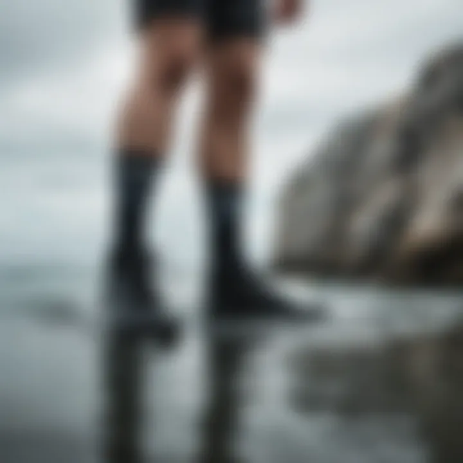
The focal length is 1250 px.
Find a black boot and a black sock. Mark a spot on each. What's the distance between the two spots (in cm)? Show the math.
Black boot: at (254, 299), depth ≈ 291.5 cm
Black sock: at (132, 197), depth ≈ 277.2 cm
Offset across the image ≈ 35.9 cm
Depth offset = 291.5 - 277.2 = 14.3 cm
Distance = sqrt(offset across the image^2 + depth offset^2) = sqrt(35.9^2 + 14.3^2) = 38.6 cm
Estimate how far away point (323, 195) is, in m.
3.18
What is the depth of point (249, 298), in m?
2.89
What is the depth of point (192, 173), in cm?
283.0
